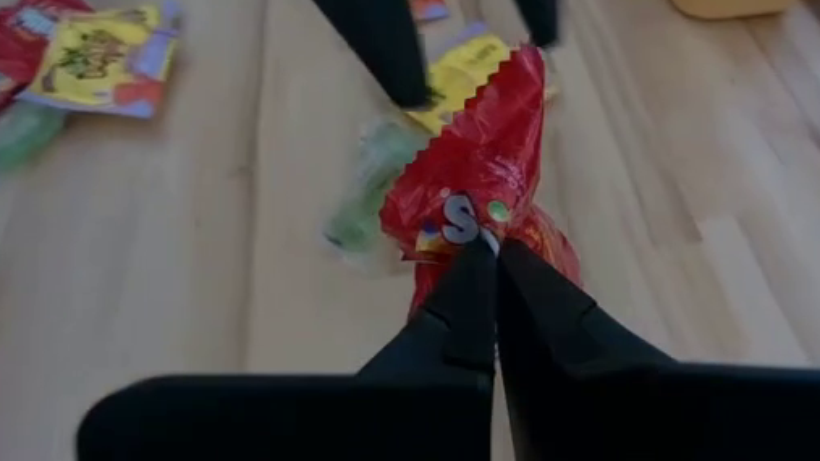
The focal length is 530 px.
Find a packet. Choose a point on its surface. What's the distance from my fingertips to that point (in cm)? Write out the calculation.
Where the fingertips would meet: pixel (482, 262), depth ≈ 10.9 cm
Packet: pixel (104, 70), depth ≈ 32.0 cm
Ahead = object depth - fingertip depth = 32.0 - 10.9 = 21.1 cm
Right of the fingertips ≈ -21.1 cm
Down from the fingertips ≈ -8.1 cm
Distance = √(ahead² + right² + down²) = √(21.1² + (-21.1)² + (-8.1)²) = 30.9 cm
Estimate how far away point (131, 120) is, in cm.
32.2
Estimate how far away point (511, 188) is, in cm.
11.0
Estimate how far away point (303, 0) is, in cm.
37.5
